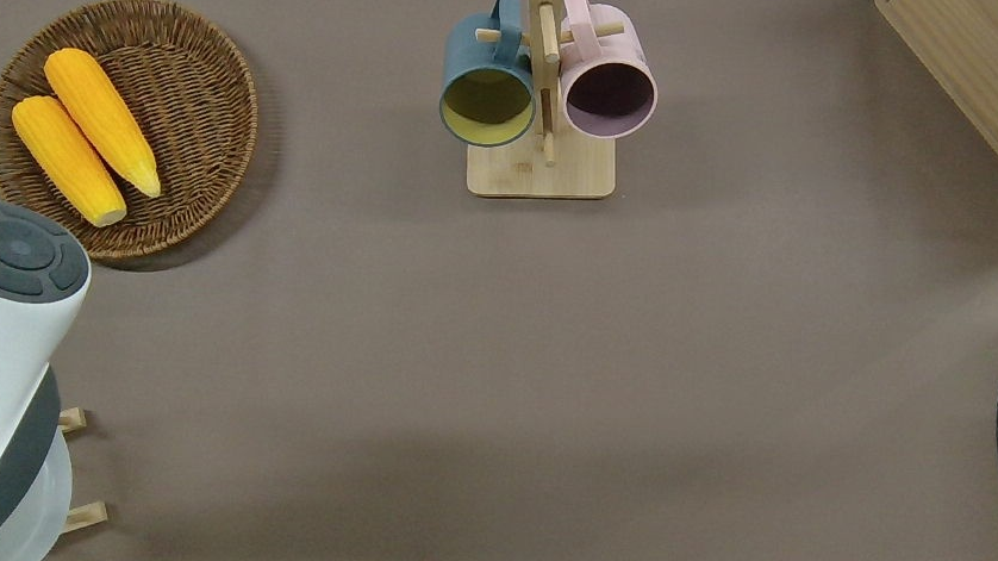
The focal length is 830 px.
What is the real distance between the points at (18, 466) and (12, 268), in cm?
9.7
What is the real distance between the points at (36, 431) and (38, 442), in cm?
0.6
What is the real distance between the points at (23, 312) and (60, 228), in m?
0.060
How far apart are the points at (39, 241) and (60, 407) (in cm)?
9.1
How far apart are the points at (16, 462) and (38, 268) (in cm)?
9.6
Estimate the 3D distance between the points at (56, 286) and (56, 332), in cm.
2.7
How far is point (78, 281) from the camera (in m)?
0.434
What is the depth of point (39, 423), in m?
0.425
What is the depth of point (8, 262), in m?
0.409
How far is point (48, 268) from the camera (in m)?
0.422
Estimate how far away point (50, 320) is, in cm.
42.0
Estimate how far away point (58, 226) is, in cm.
44.6
